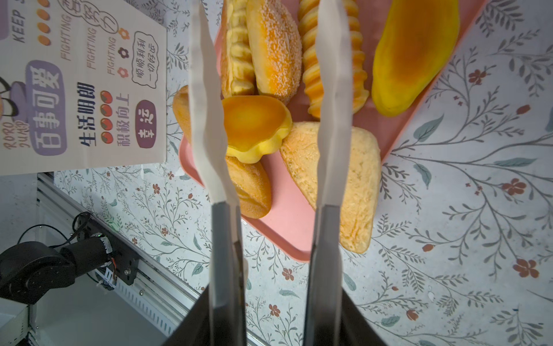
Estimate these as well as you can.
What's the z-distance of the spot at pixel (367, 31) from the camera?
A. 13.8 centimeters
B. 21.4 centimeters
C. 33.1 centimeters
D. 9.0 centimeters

B

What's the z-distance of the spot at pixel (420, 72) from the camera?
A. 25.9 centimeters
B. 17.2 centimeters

B

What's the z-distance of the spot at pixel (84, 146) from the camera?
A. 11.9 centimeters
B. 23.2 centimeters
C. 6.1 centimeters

B

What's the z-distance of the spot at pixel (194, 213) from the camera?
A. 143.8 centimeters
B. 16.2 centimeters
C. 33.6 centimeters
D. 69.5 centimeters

C

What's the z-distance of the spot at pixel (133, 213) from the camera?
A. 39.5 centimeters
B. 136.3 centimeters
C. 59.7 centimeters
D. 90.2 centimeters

A

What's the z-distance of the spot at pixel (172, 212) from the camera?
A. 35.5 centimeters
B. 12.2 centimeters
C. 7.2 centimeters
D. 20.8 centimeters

A

